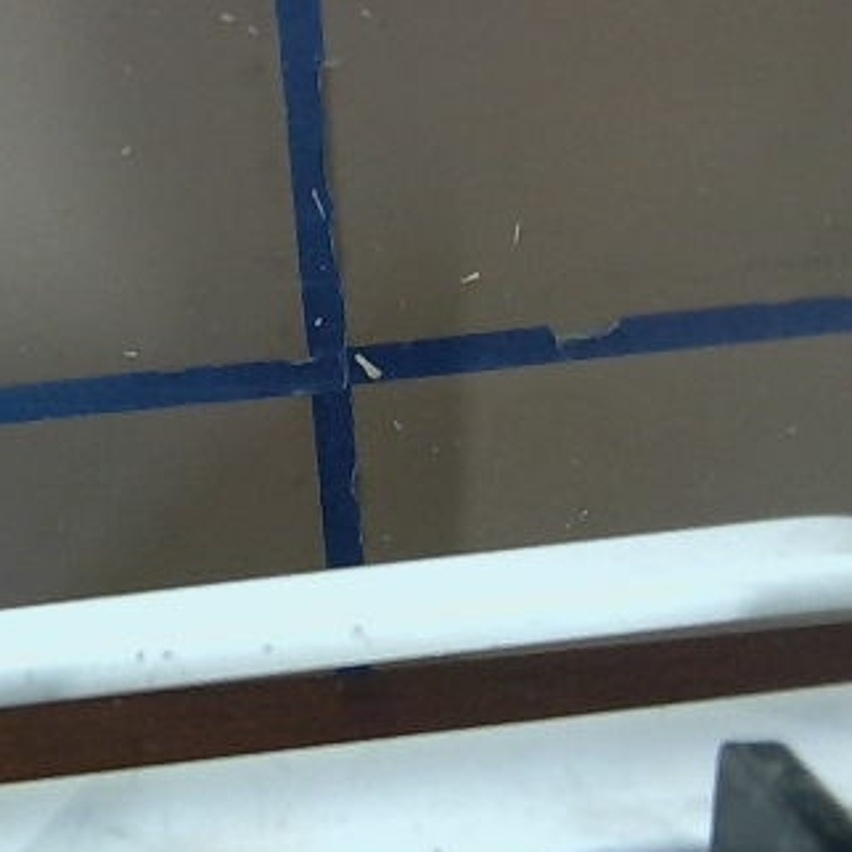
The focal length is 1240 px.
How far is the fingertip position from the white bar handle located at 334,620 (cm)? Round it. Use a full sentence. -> Right now, the white bar handle located at 334,620 is 2 cm from the gripper tips.
